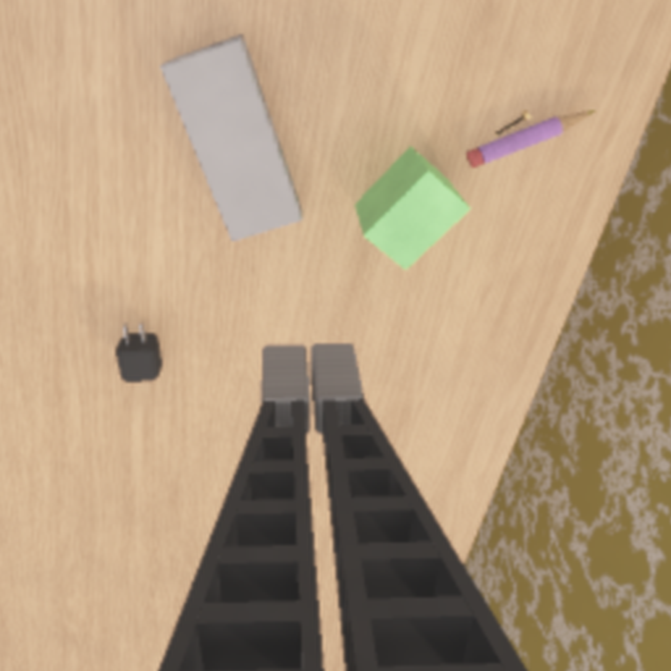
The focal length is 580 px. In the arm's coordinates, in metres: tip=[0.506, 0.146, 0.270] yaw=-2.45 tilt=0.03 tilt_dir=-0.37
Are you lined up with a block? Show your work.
Block: pixel (234, 137)
Where the gripper would land: (289, 86)
Error right in the image ≈ -0.036 m
Error up in the image ≈ -0.026 m
Image right, in the arm's axes = (cos(yaw), sin(yaw)) = (cos(-2.45), sin(-2.45)) = (-0.770, -0.638)
Image up, in the arm's axes = (-sin(yaw), cos(yaw)) = (0.638, -0.770)
Move = error right · image right + error up · image up = -0.036 · (-0.770, -0.638) + (-0.026) · (0.638, -0.770) = (0.011, 0.043) m
Target = tip + move = (0.506, 0.146) + (0.011, 0.043) = (0.517, 0.189) m
Length of the move = √(0.011² + 0.043²) = 0.044 m
Lined up (within 0.02 m)? 0.044 ≥ 0.02, so no
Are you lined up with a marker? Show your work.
Marker: pixel (522, 137)
Where the gripper would land: (289, 86)
Error right in the image ≈ 0.153 m
Error up in the image ≈ -0.035 m
Image right, in the arm's axes = (cos(yaw), sin(yaw)) = (cos(-2.45), sin(-2.45)) = (-0.770, -0.638)
Image up, in the arm's axes = (-sin(yaw), cos(yaw)) = (0.638, -0.770)
Move = error right · image right + error up · image up = 0.153 · (-0.770, -0.638) + (-0.035) · (0.638, -0.770) = (-0.140, -0.071) m
Target = tip + move = (0.506, 0.146) + (-0.140, -0.071) = (0.366, 0.075) m
Length of the move = √((-0.140)² + (-0.071)²) = 0.157 m
Lined up (within 0.02 m)? 0.157 ≥ 0.02, so no
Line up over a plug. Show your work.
Plug: pixel (140, 355)
Where the gripper would land: (289, 86)
Error right in the image ≈ -0.117 m
Error up in the image ≈ -0.191 m
Image right, in the arm's axes = (cos(yaw), sin(yaw)) = (cos(-2.45), sin(-2.45)) = (-0.770, -0.638)
Image up, in the arm's axes = (-sin(yaw), cos(yaw)) = (0.638, -0.770)
Move = error right · image right + error up · image up = -0.117 · (-0.770, -0.638) + (-0.191) · (0.638, -0.770) = (-0.032, 0.222) m
Target = tip + move = (0.506, 0.146) + (-0.032, 0.222) = (0.474, 0.368) m
Length of the move = √((-0.032)² + 0.222²) = 0.224 m
Lined up before the move (within 0.02 m)? 0.224 ≥ 0.02, so no
